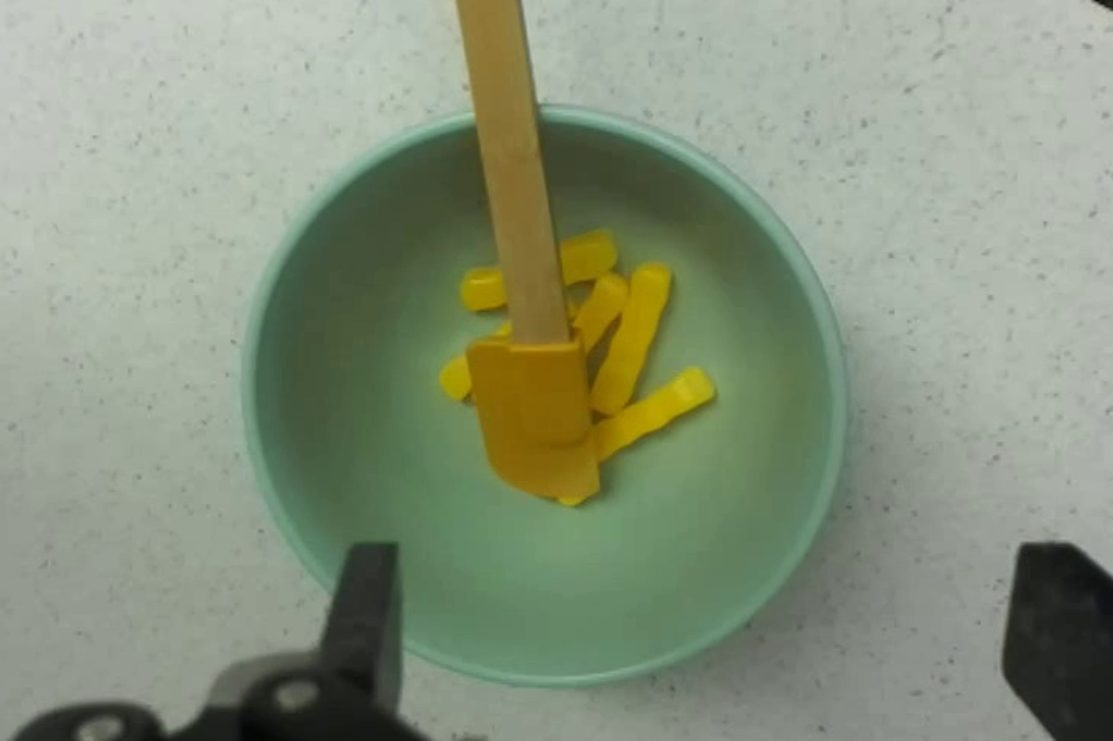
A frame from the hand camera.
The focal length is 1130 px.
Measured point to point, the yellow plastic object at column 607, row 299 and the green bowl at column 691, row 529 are three inches apart.
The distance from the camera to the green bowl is fifteen inches.
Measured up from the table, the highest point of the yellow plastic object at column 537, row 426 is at two inches.
